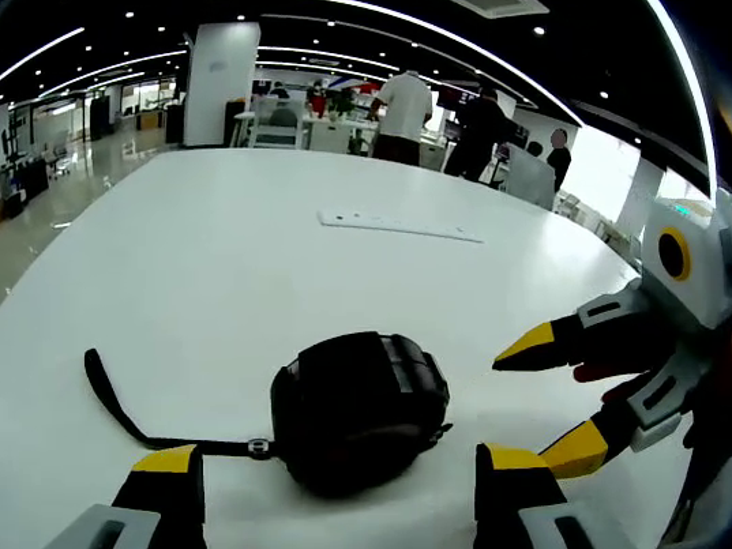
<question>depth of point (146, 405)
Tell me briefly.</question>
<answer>Approximately 13.4 cm.</answer>
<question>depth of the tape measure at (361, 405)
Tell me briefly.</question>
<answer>Approximately 10.2 cm.</answer>
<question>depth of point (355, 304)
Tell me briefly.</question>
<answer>Approximately 26.8 cm.</answer>
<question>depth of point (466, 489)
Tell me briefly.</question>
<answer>Approximately 13.9 cm.</answer>
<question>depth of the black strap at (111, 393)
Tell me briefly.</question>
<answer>Approximately 12.7 cm.</answer>
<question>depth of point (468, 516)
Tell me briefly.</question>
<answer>Approximately 12.2 cm.</answer>
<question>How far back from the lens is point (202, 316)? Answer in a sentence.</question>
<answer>I'd say 21.0 cm.</answer>
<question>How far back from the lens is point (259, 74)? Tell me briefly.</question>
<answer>Approximately 485.6 cm.</answer>
